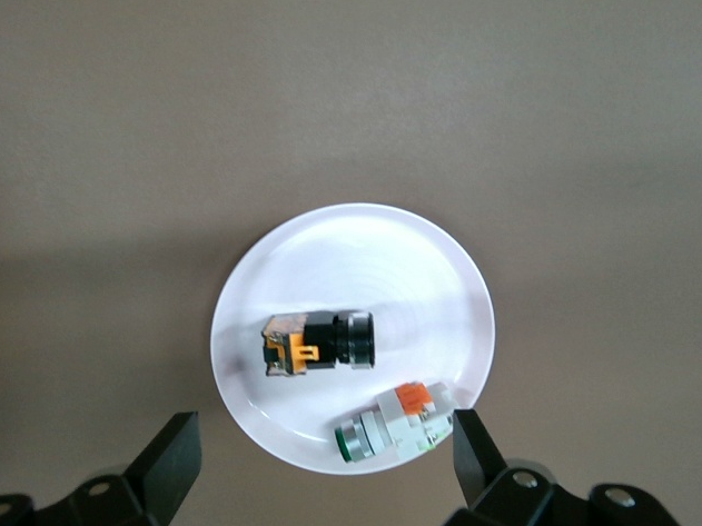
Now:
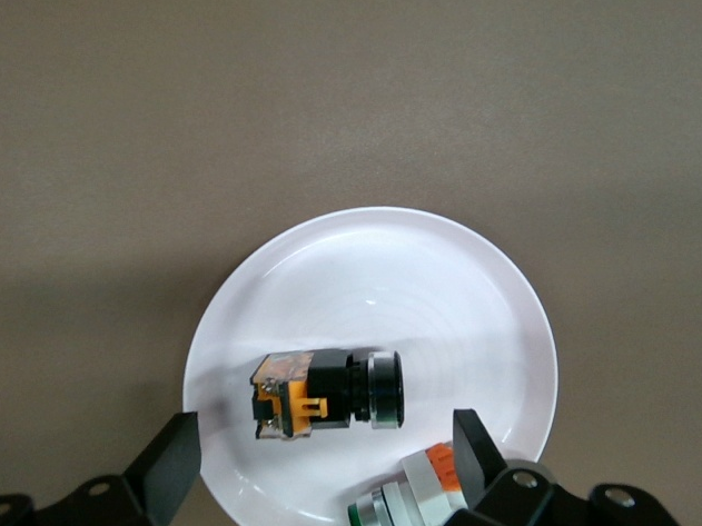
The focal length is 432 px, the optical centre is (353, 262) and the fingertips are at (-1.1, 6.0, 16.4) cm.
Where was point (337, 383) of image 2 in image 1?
[325, 336]
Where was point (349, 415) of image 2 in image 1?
[335, 359]
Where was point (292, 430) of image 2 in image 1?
[292, 369]
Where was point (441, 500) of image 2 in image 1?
[403, 421]
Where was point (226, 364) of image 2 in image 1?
[241, 322]
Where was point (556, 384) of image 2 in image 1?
[494, 340]
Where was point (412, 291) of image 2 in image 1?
[384, 267]
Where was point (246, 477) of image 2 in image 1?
[258, 407]
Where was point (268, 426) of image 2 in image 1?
[275, 366]
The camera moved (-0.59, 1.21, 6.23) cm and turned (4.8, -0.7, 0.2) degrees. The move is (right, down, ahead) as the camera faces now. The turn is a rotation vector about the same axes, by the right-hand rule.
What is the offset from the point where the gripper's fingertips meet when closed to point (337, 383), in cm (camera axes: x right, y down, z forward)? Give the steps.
In image 1: (325, 336)
Lens distortion: small
Corrected for the turn = (325, 336) rotated by (-4.8, 0.7, -0.2) degrees = (330, 374)
Parallax in y = 374 - 383 = -9 px, too small to triangulate
Estimated depth: about 18.5 cm
Right of the camera = (x - centre x) * depth / focal length = (337 - 353) * 18.5 / 432 = -0.7 cm
Down from the camera = (y - centre y) * depth / focal length = (383 - 262) * 18.5 / 432 = 5.2 cm
From the fingertips = (right, down, depth) - fingertips = (-0.7, 5.2, 18.5) - (-1.1, 6.0, 16.4) = (0.4, -0.8, 2.1) cm
Between the fingers? no
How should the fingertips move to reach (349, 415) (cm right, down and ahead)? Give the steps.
In image 1: (335, 359)
Lens distortion: small
Corrected for the turn = (335, 359) rotated by (-4.8, 0.7, -0.2) degrees = (340, 398)
Parallax in y = 398 - 415 = -17 px
Pixels from centre = 398 - 262 = 136 px
Depth = (focal length * move down - pixels from centre * move ahead) / parallax = (432 * 1.21 - 136 * 6.23) / (-17) = (522.72 - 847.28) / (-17) = -324.56 / (-17) = 19.1 cm
Right of the camera = (x - centre x) * depth / focal length = (349 - 353) * 19.1 / 432 = -0.2 cm
Down from the camera = (y - centre y) * depth / focal length = (415 - 262) * 19.1 / 432 = 6.8 cm
From the fingertips = (right, down, depth) - fingertips = (-0.2, 6.8, 19.1) - (-1.1, 6.0, 16.4) = (0.9, 0.8, 2.7) cm
Between the fingers? no
